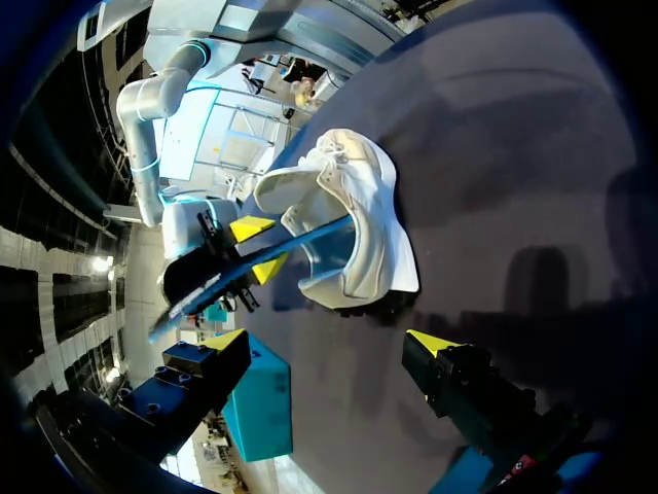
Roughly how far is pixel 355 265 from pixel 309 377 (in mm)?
303

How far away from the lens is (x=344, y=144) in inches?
9.69

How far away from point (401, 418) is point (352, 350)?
0.416 feet

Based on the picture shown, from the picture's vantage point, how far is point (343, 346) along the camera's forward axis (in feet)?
1.023

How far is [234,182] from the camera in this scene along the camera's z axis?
11.795 feet

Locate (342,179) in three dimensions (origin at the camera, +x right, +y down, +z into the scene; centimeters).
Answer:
(1.7, -7.3, 20.9)

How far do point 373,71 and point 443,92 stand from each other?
0.207 metres

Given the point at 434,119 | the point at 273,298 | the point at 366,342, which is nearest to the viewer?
the point at 434,119

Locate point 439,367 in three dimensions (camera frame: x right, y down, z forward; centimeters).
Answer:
(4.2, 4.2, 6.4)

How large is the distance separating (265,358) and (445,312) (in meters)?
0.449

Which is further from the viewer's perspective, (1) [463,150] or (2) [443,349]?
(1) [463,150]

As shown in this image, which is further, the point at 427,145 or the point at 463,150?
the point at 427,145

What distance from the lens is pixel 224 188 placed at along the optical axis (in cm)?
428.9

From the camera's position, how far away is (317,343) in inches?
14.66

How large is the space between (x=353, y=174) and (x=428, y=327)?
184mm

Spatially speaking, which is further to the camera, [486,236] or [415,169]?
[415,169]

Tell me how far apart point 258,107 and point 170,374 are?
4012 mm

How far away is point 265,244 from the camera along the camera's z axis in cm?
67.9

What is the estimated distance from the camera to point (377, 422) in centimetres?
22.7

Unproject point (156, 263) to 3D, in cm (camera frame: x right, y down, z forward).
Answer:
(-525.7, 36.3, 523.0)

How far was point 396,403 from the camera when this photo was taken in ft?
0.698

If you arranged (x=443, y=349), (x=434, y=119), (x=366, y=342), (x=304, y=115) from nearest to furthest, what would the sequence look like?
(x=443, y=349) → (x=434, y=119) → (x=366, y=342) → (x=304, y=115)

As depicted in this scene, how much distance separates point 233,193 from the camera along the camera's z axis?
3753 mm
